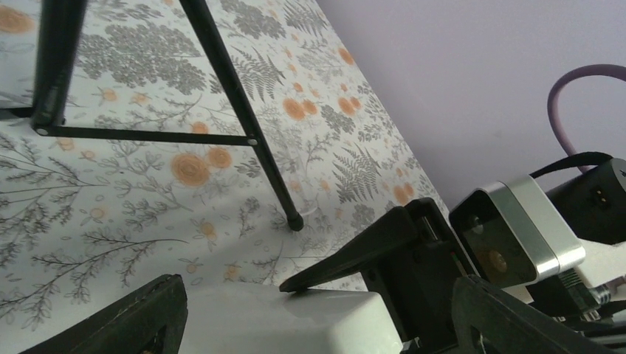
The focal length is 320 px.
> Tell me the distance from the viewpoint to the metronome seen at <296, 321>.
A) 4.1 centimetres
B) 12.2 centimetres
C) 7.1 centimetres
B)
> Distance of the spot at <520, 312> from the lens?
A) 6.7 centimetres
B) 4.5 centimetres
A)
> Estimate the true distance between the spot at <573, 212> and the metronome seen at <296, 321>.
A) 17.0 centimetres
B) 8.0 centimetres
A)
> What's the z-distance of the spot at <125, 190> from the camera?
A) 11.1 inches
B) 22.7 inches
A)
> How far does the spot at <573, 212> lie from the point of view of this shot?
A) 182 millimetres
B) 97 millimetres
A)
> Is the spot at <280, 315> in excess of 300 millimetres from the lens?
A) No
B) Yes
A)
